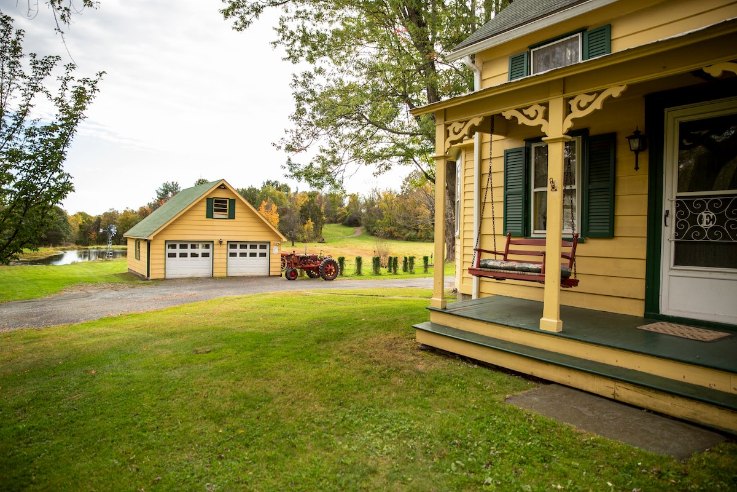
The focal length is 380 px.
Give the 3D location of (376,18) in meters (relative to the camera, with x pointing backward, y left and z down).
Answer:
(-12.96, -0.26, -7.70)

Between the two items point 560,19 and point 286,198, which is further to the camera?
point 286,198

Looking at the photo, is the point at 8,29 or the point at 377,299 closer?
the point at 8,29

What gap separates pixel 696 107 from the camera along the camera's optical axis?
4.30 meters

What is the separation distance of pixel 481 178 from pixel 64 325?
9.35 meters

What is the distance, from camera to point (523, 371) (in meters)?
4.00

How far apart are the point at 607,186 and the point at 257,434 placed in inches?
198

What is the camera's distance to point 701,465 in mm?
2359

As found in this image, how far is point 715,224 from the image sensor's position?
4184mm

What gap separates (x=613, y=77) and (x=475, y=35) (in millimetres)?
4030

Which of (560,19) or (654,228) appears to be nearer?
(654,228)

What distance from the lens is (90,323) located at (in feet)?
27.7

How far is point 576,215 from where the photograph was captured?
5391 mm

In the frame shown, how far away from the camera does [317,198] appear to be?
51562 millimetres

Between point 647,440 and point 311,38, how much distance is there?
1385cm

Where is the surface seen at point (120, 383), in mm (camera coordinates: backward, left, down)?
(-4090, 2645, 1465)

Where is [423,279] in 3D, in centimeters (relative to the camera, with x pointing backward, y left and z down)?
(-1912, -274, 167)

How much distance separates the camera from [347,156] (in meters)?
13.9

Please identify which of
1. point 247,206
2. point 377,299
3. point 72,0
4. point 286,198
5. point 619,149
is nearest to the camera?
point 72,0

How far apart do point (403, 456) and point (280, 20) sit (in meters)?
13.7

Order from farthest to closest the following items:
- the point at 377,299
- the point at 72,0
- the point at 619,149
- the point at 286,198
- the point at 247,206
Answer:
the point at 286,198, the point at 247,206, the point at 377,299, the point at 619,149, the point at 72,0

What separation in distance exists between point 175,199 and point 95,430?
75.5 ft

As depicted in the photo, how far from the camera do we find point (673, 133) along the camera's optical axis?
4.47m
